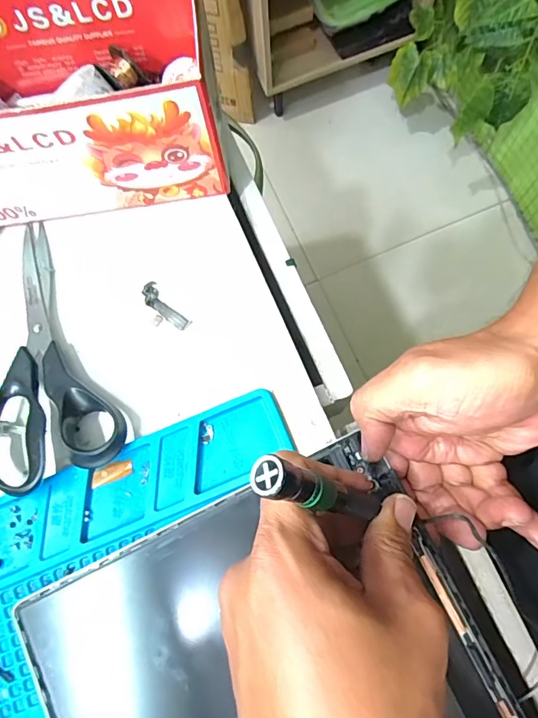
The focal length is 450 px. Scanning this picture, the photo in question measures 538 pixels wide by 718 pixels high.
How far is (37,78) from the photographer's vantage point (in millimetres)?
325

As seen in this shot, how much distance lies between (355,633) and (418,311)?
3.200ft

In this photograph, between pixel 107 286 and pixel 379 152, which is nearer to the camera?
pixel 107 286

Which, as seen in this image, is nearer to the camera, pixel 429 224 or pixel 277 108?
pixel 429 224

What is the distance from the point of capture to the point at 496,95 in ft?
2.749

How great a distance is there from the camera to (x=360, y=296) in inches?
42.02

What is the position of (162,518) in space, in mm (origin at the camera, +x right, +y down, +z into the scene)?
(-62, 94, 263)

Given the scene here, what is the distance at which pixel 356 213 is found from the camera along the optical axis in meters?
1.127

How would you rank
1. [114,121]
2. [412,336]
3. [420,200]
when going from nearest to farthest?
[114,121] < [412,336] < [420,200]

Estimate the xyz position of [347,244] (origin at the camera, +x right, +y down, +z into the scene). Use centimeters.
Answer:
(18.9, -27.2, 109.9)

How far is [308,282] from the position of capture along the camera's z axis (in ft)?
3.564

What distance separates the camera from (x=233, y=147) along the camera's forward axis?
1.116 feet

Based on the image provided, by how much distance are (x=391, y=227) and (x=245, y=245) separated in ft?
2.928

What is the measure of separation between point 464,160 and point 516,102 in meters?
0.300

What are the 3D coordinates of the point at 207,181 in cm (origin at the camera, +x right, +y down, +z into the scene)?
(-4.0, -11.5, 30.4)

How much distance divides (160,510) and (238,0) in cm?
108.6

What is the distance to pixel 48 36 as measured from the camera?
298 millimetres

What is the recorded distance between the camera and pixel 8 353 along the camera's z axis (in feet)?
0.970

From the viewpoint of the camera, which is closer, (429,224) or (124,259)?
(124,259)

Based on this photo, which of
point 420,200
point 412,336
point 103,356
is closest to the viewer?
point 103,356

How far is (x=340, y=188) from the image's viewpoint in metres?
1.154

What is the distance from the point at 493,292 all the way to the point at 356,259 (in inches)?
12.59
